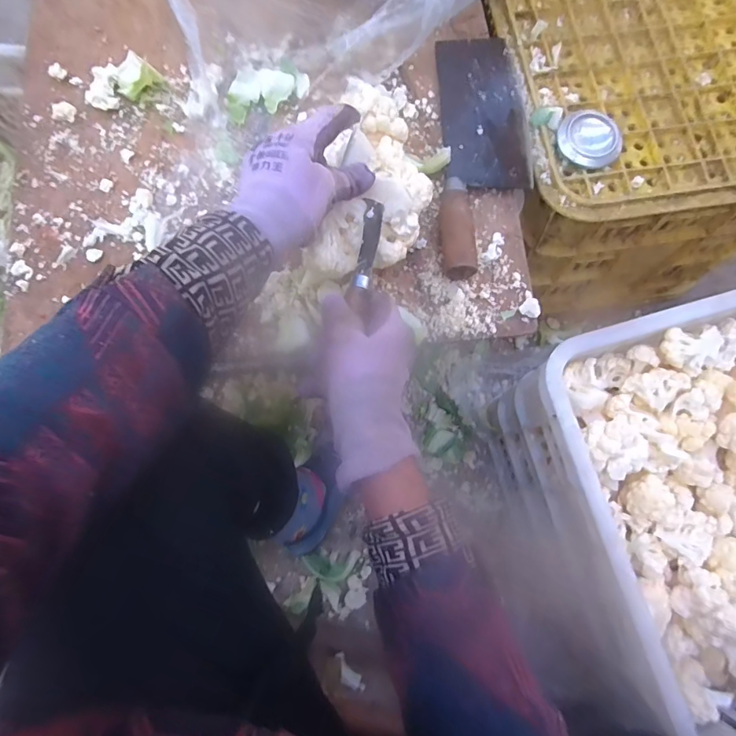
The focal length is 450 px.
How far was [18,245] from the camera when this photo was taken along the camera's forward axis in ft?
1.470

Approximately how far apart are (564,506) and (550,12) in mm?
554

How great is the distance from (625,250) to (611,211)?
117 mm

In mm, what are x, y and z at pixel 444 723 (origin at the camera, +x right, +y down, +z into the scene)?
(40, 186, 236)

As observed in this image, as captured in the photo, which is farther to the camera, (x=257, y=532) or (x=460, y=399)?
(x=460, y=399)

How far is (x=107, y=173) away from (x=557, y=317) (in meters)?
0.643

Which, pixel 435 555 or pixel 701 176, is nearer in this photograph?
pixel 435 555

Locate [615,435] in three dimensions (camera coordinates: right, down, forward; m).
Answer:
(0.216, 0.059, 0.395)

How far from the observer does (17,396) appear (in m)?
0.213

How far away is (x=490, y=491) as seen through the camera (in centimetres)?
67.0

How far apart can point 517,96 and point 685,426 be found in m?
0.370

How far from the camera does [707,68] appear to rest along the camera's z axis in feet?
1.629

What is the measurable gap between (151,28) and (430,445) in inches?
24.59

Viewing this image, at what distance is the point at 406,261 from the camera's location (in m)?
0.438

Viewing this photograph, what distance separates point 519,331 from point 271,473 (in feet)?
0.960

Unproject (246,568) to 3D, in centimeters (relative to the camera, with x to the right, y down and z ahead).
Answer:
(-9.8, 16.3, 36.6)

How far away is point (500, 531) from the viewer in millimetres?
659

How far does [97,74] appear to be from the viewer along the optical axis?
1.582ft

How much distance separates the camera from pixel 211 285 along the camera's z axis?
27.1 cm

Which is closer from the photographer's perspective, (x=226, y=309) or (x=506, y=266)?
(x=226, y=309)

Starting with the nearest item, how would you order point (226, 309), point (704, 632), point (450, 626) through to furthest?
point (450, 626)
point (226, 309)
point (704, 632)

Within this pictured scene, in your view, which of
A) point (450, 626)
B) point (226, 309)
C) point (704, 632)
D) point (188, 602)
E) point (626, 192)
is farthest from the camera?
point (626, 192)

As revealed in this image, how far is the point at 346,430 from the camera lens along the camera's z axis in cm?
27.7
